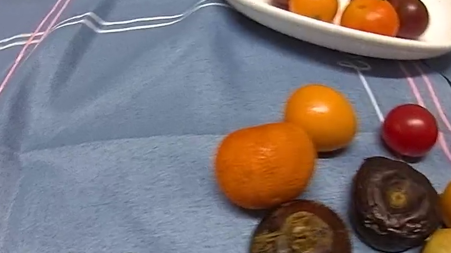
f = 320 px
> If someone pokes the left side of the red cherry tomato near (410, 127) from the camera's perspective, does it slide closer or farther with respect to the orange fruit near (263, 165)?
farther
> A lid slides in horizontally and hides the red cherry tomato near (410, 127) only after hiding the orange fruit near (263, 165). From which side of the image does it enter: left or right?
left
